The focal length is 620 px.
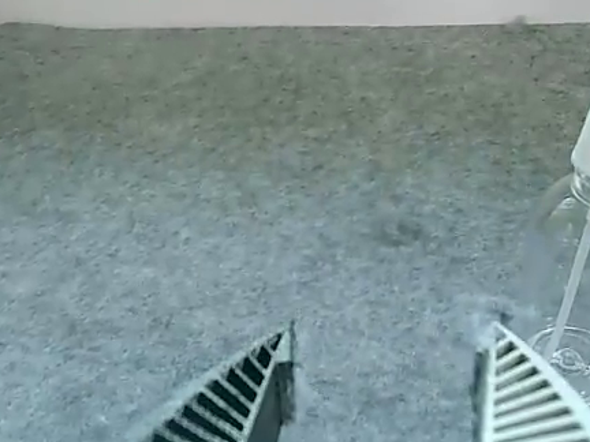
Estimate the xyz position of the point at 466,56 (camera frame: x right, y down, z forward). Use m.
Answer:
(0.112, -0.107, 0.407)

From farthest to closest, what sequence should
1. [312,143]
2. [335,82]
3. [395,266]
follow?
[335,82] → [312,143] → [395,266]

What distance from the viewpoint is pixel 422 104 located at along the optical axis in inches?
14.93

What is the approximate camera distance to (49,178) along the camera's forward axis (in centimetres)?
39.6

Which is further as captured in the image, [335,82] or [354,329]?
[335,82]

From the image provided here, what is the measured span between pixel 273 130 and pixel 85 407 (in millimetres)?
198

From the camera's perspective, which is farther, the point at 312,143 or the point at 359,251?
the point at 312,143

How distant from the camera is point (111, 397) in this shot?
0.892 feet

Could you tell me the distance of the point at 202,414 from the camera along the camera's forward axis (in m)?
0.105

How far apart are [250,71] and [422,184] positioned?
6.83 inches

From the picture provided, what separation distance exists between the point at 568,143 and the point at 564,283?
168 mm

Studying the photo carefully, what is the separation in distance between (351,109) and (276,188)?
0.079 m

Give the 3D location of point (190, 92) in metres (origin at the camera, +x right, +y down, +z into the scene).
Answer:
(-0.073, -0.090, 0.439)

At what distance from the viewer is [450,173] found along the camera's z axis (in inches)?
13.05

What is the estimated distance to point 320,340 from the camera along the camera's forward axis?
0.272 metres

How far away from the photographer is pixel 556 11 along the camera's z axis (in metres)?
0.412

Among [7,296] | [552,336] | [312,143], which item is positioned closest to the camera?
[552,336]

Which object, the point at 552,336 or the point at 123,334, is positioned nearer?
the point at 552,336

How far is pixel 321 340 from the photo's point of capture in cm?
27.2

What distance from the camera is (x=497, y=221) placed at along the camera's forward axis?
30.1cm

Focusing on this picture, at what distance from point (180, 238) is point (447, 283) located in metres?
0.144

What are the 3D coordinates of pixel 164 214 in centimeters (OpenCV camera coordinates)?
(-7.4, -0.3, 35.2)

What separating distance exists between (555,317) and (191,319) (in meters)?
0.165
